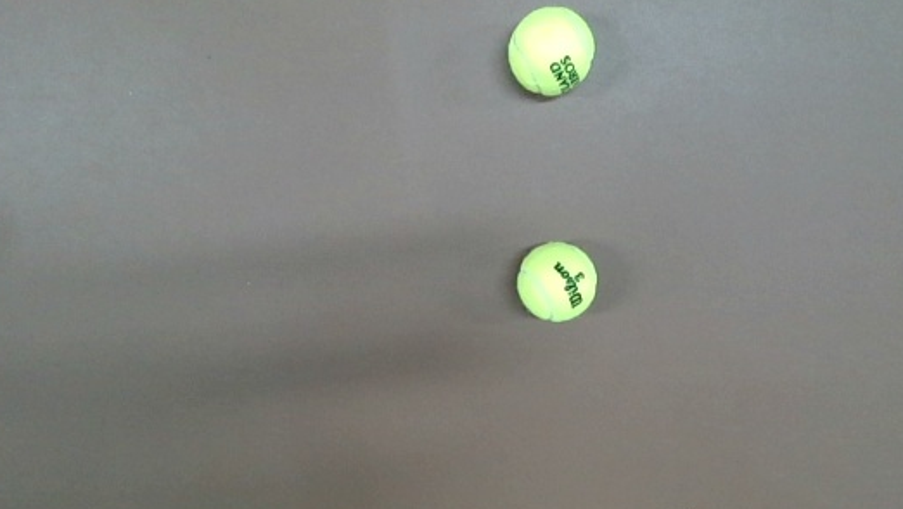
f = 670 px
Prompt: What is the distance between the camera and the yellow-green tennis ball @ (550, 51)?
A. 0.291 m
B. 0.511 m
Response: B

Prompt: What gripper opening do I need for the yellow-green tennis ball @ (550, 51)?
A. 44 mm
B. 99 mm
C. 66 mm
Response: C

